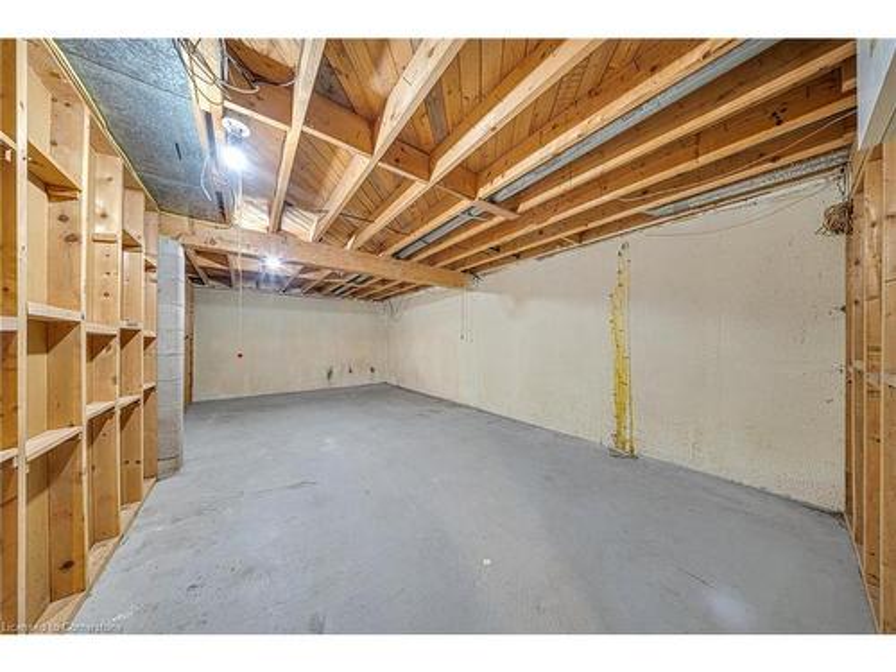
The distance from the wooden beam at column 674, row 158 to the exposed wooden ceiling joist at column 300, row 253 is 331 centimetres.
In this image, the depth of the exposed wooden ceiling joist at column 300, row 253 is roughly 378 centimetres.
